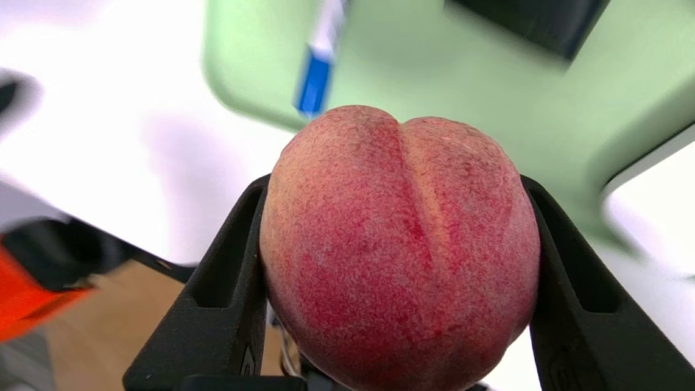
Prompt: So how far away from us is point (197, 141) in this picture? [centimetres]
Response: 31.4 centimetres

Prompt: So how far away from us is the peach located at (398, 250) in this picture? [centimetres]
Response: 7.3 centimetres

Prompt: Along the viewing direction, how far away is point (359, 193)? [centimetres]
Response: 7.7 centimetres

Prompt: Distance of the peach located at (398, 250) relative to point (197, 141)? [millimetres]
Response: 278 millimetres

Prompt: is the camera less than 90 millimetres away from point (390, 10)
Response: nope

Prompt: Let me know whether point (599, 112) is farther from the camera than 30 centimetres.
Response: nope

